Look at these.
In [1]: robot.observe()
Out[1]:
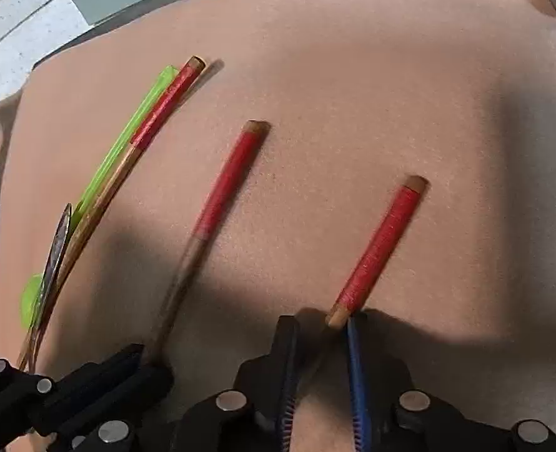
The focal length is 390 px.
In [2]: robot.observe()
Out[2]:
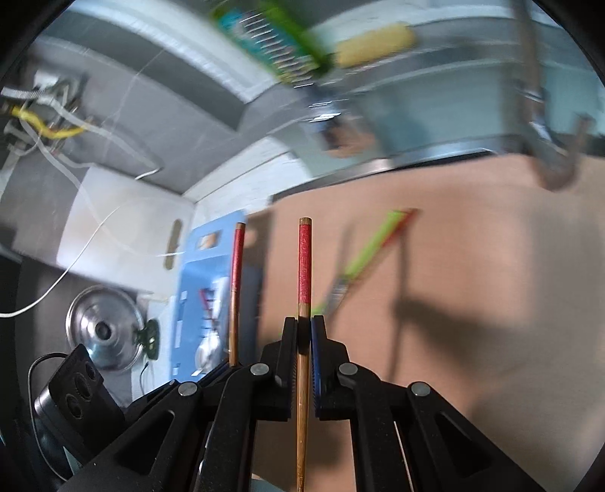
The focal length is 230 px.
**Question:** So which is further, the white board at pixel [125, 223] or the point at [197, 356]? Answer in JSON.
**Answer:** {"answer": "white board at pixel [125, 223]"}

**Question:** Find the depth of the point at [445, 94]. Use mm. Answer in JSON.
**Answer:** {"answer_mm": 166}

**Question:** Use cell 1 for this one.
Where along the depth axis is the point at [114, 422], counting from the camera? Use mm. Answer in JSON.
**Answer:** {"answer_mm": 71}

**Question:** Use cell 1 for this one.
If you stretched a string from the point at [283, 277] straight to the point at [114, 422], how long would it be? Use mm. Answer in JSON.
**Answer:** {"answer_mm": 77}

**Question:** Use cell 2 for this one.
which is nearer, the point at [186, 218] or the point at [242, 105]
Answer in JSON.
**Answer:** {"answer": "point at [242, 105]"}

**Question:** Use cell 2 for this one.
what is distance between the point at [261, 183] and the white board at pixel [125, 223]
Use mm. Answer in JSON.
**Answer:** {"answer_mm": 378}

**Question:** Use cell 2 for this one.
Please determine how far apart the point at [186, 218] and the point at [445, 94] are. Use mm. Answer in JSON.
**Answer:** {"answer_mm": 646}

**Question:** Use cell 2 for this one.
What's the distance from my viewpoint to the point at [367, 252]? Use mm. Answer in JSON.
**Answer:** {"answer_mm": 224}

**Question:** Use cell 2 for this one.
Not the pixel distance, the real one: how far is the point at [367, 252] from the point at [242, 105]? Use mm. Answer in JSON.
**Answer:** {"answer_mm": 414}

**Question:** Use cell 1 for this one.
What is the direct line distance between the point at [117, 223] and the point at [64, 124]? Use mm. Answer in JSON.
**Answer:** {"answer_mm": 93}

